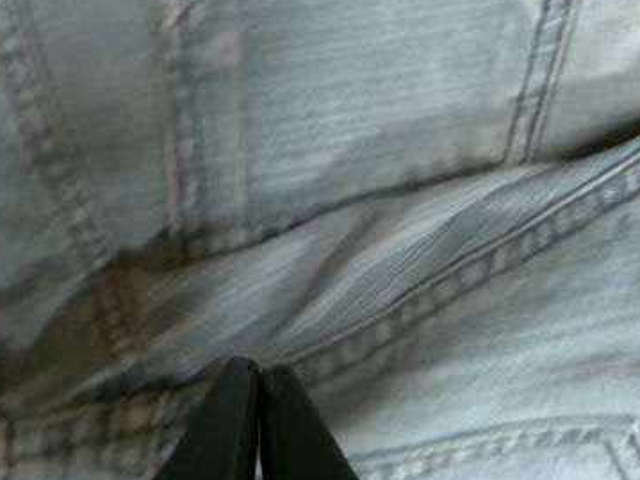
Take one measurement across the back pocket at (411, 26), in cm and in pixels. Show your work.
Physical span ≈ 12.4 cm
Edges: (165, 58), (570, 6)
Span in pixels = sqrt((570 - 165)^2 + (58 - 6)^2) = 408 px
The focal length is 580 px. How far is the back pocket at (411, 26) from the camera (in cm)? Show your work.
Depth = focal length * physical span / span in pixels = 580 * 12.4 / 408 = 17.6 cm
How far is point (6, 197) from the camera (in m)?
0.16
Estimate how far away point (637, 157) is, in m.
0.18
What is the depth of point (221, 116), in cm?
16.7
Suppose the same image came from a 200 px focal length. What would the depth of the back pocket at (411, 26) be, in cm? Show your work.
Depth = focal length * physical span / span in pixels = 200 * 12.4 / 408 = 6.1 cm
